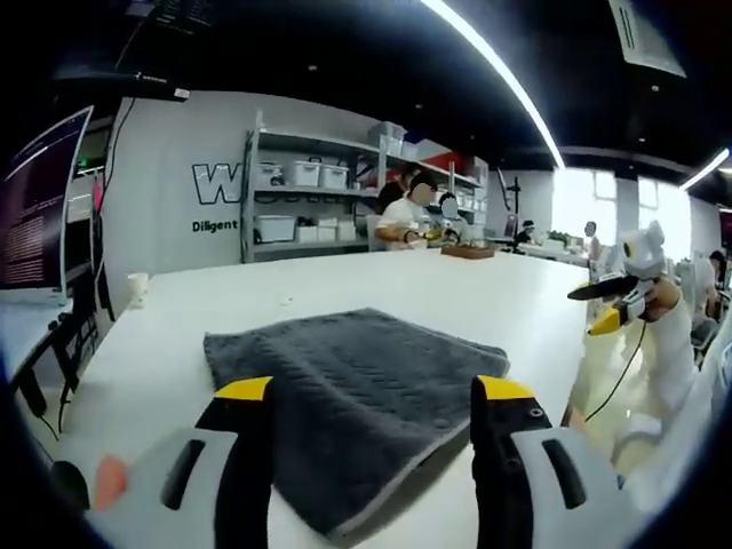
(1) Can you estimate how far the white table seen at (x=378, y=279) is from pixel (x=193, y=421) in inches? Tell me briefly.
Solution: 27.5 inches
(2) Which is closer: the white table seen at (x=378, y=279), pixel (x=320, y=474)? Answer in a sentence.
Solution: Pixel (x=320, y=474) is closer.
(3) closer one? pixel (x=268, y=253) / pixel (x=193, y=421)
Answer in a sentence.
Solution: It looks like pixel (x=193, y=421) is nearer.
(4) Kindly provide the distance between pixel (x=464, y=340) and pixel (x=268, y=253). (in inches) Answer in a sentence.
Solution: My estimate is 104.5 inches.
(5) Quick one: pixel (x=227, y=152) nearer the lens than pixel (x=254, y=288)?
Solution: No.
(6) Guess how far pixel (x=464, y=340) is from the lens. (in inches) Tell me briefly.
Solution: Somewhere near 14.9 inches.
(7) i need the depth for pixel (x=289, y=170)
(in inches) Answer in a sentence.
Solution: Its depth is about 83.9 inches.
